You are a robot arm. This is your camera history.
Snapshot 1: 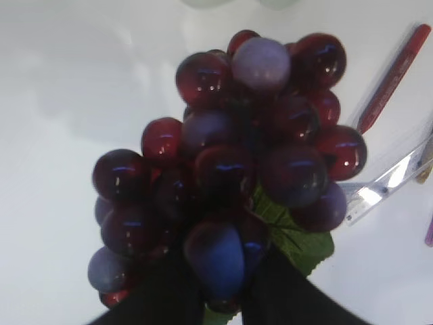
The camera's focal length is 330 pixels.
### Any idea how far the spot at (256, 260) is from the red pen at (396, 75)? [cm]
32.7 centimetres

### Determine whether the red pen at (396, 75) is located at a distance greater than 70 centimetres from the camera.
no

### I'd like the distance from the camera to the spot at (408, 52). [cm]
34.2 centimetres

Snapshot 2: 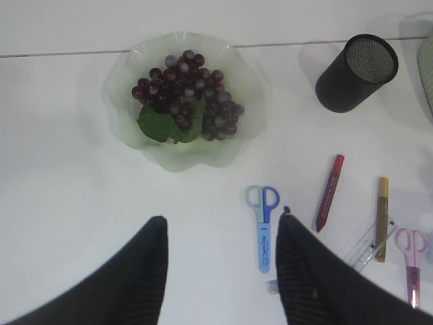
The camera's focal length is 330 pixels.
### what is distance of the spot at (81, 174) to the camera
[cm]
47.9 centimetres

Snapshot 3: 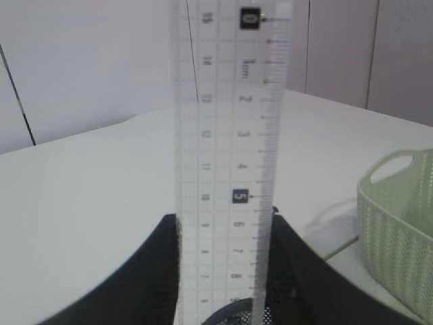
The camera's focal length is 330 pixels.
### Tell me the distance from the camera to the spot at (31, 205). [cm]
48.4 centimetres

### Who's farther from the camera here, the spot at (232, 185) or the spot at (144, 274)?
the spot at (232, 185)

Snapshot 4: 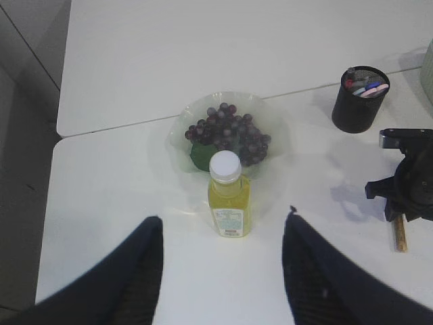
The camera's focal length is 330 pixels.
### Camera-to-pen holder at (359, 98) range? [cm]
58.2 centimetres

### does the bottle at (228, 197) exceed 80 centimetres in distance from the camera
no

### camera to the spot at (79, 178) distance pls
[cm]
67.5 centimetres

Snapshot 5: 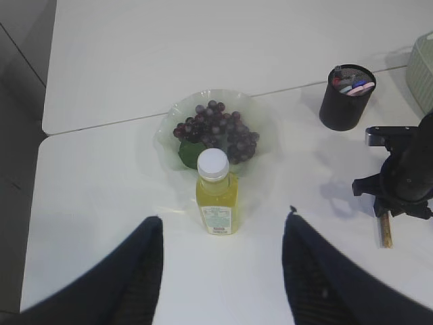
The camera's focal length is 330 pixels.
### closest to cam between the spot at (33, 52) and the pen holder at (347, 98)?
the pen holder at (347, 98)

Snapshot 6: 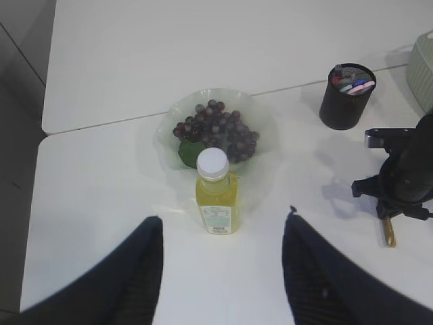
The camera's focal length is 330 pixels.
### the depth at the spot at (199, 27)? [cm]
87.5 centimetres

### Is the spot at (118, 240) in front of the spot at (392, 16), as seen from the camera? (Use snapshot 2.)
yes

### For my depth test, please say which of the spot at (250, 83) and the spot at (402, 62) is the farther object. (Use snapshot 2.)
the spot at (402, 62)

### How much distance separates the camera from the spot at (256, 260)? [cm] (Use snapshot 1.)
8.5 centimetres

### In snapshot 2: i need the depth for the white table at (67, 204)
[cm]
46.5 centimetres

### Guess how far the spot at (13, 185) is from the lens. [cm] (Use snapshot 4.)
113.6 centimetres

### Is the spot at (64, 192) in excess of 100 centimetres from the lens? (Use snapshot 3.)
no

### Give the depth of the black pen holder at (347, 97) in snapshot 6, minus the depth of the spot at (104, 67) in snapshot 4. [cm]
-25.7 centimetres

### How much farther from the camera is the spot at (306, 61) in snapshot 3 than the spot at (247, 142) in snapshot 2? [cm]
51.1 centimetres

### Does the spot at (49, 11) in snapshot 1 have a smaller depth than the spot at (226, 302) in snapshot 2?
yes

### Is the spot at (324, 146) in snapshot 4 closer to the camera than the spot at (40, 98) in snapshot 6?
yes

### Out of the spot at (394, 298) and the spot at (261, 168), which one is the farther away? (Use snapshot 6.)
the spot at (261, 168)

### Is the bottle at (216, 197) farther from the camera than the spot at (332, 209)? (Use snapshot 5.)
no

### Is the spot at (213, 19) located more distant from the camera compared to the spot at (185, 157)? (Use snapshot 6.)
yes

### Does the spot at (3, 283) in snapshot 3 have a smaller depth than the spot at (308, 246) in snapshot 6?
no

